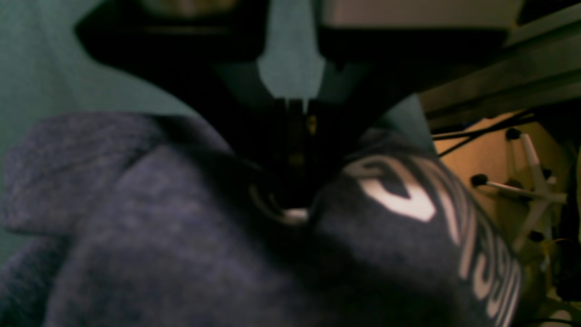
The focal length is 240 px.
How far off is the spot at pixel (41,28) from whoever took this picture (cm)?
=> It's roughly 10.7cm from the lens.
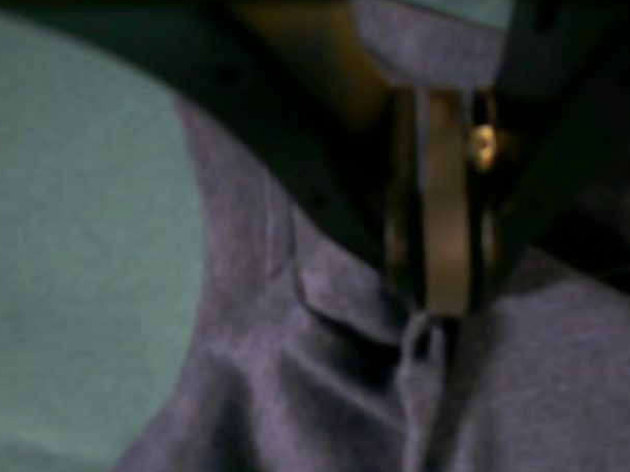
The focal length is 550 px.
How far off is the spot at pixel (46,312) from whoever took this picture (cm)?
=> It's roughly 18.7cm from the lens.
